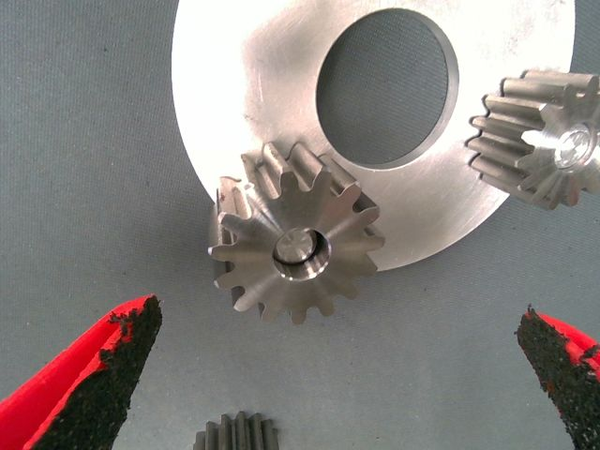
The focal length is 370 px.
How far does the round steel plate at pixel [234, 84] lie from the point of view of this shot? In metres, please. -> Roughly 0.112m.
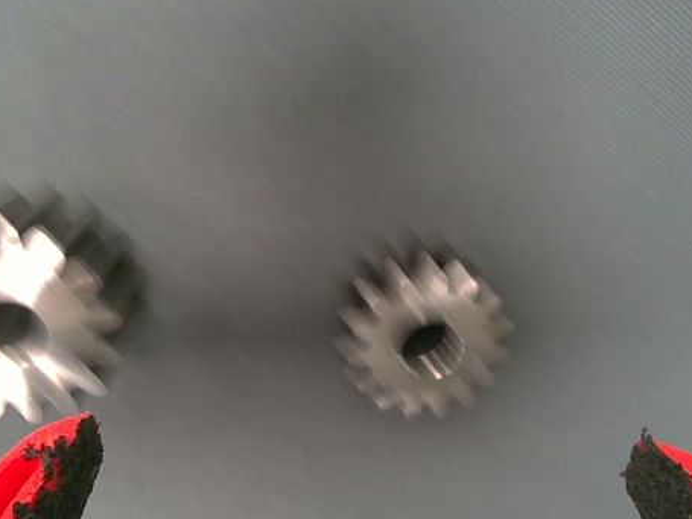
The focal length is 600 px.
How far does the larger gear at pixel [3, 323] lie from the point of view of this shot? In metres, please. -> Roughly 0.138m.
